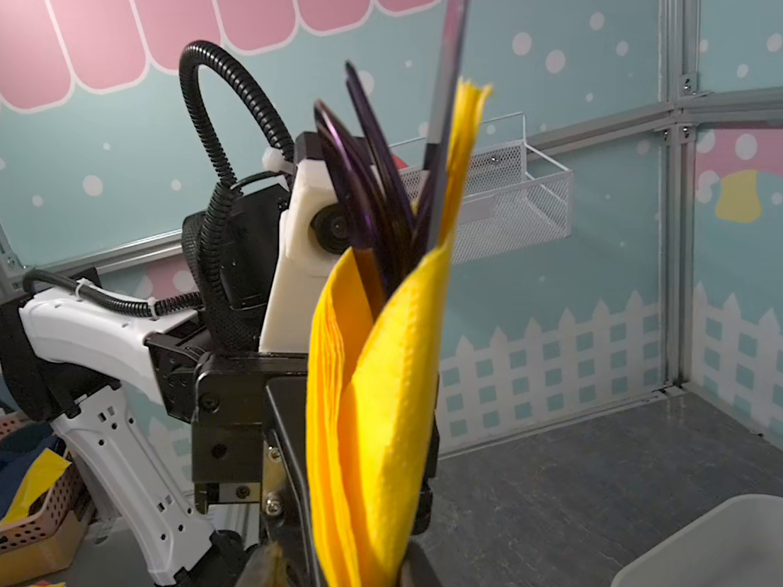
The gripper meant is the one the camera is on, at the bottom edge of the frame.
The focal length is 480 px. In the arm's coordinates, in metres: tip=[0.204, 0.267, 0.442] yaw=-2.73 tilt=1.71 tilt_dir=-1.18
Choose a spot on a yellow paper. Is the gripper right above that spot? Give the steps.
Yellow paper: pixel (373, 364)
Spot straight below the gripper: below the picture
Offset right in the picture ≈ 0.015 m
Offset up in the picture ≈ 0.004 m
Picture right, in the arm's axes = (cos(yaw), sin(yaw)) = (cos(-2.73), sin(-2.73)) = (-0.916, -0.400)
Picture up, in the arm's axes = (-sin(yaw), cos(yaw)) = (0.400, -0.916)
Move = offset right × picture right + offset up × picture up = 0.015 × (-0.916, -0.400) + 0.004 × (0.400, -0.916) = (-0.012, -0.010) m
Goal = tip + move = (0.204, 0.267) + (-0.012, -0.010) = (0.192, 0.257) m
Distance to move = √((-0.012)² + (-0.010)²) = 0.016 m
Lined up (within 0.02 m)? 0.016 < 0.02, so yes
